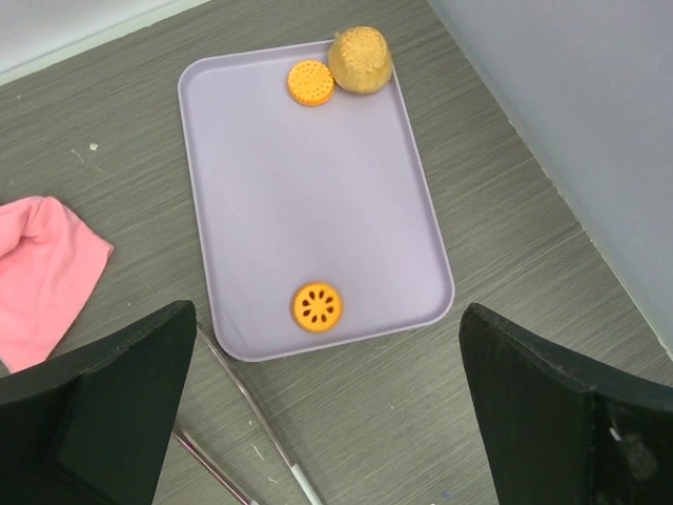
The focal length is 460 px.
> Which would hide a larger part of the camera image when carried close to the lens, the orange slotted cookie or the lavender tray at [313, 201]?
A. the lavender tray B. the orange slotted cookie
A. the lavender tray
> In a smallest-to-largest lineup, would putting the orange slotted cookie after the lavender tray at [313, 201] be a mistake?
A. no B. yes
B. yes
